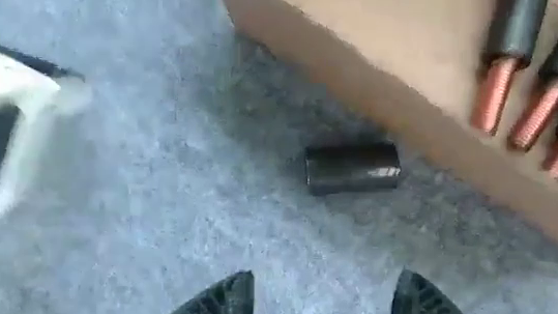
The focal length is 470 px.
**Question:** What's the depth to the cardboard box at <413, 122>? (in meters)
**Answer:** The distance from the camera to the cardboard box at <413, 122> is 0.165 m.

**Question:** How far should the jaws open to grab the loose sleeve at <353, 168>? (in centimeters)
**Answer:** The real width of the loose sleeve at <353, 168> is roughly 2.0 cm.

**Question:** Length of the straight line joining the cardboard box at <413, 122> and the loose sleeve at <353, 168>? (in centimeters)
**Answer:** Between the cardboard box at <413, 122> and the loose sleeve at <353, 168>, the distance is 3.1 cm.

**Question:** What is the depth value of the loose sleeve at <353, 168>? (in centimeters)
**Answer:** The distance between the lens and the loose sleeve at <353, 168> is 18.3 cm.

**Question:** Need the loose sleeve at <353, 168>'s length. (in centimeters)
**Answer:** In real life, the loose sleeve at <353, 168> is about 3.7 cm long.

